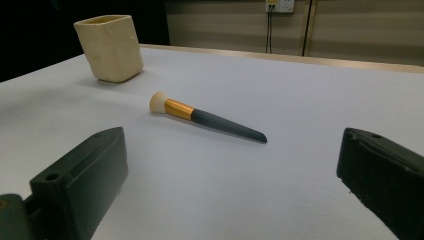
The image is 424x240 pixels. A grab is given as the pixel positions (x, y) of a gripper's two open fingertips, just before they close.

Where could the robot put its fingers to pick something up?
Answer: [[194, 136], [215, 109]]

